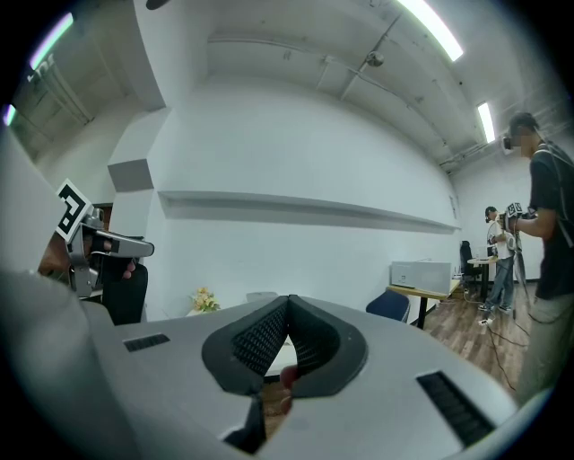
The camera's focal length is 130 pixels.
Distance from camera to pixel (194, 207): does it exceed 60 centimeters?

yes

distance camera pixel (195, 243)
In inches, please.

32.8 inches

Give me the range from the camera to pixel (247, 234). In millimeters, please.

934 millimeters

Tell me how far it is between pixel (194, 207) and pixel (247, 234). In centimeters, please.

45.1 centimeters

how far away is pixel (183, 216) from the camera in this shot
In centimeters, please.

83.8 centimeters

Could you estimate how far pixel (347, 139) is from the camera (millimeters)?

1146 millimeters

